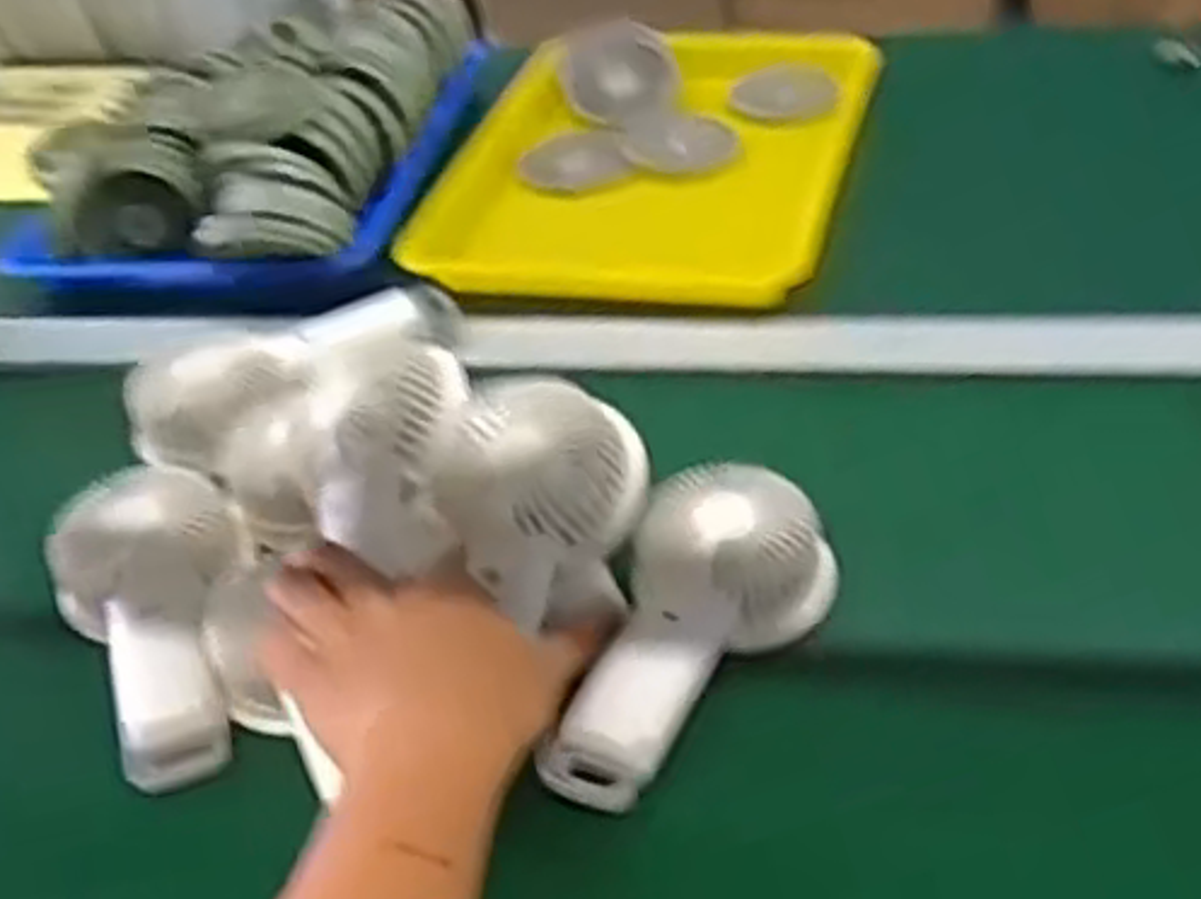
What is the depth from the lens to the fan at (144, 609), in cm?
62.3
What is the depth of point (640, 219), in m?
0.90
